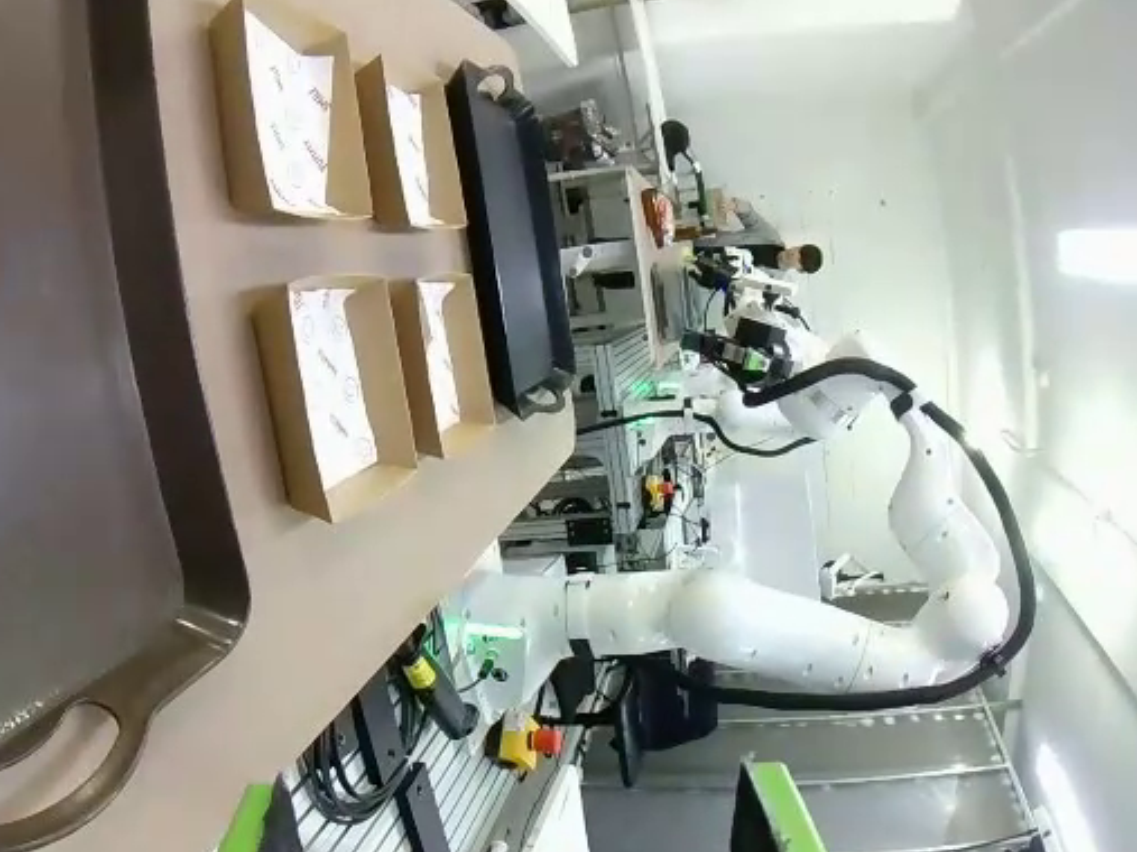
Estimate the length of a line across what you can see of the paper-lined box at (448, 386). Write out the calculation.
Actual size ≈ 15.2 cm
Endpoints: (429, 278), (460, 452)
Size in the image = √((460 - 429)² + (452 - 278)²) = 177 px
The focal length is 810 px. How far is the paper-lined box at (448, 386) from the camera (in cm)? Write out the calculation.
Depth = focal length × actual size / size in the image = 810 × 15.2 / 177 = 69.6 cm
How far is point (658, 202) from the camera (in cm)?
250.6
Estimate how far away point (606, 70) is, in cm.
360.0
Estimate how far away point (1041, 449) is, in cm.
325.7
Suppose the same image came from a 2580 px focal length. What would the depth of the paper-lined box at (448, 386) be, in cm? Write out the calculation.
Depth = focal length × actual size / size in the image = 2580 × 15.2 / 177 = 221.6 cm
